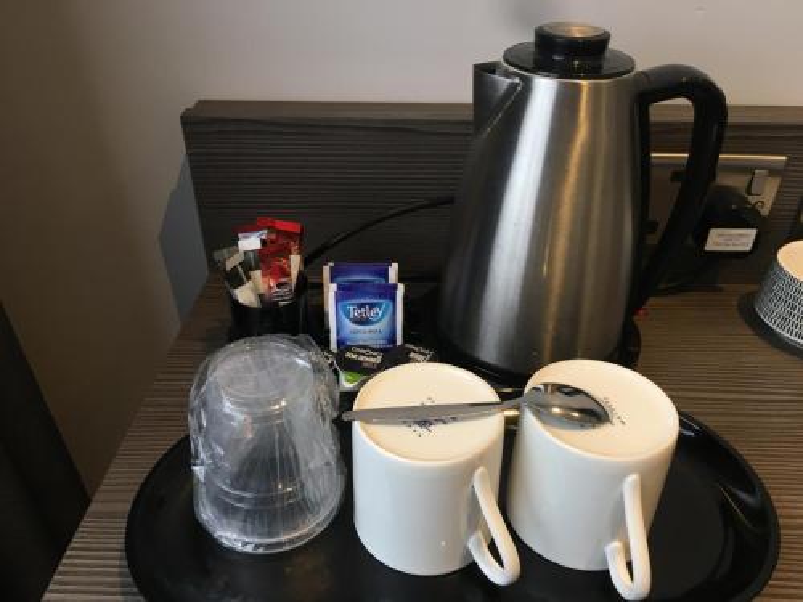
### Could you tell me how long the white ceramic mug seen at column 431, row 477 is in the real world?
10.8 centimeters.

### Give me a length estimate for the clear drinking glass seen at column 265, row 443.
12.2 centimeters.

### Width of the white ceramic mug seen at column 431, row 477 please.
7.7 centimeters.

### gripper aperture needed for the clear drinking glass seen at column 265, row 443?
8.3 centimeters.

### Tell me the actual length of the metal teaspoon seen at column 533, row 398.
13.6 centimeters.

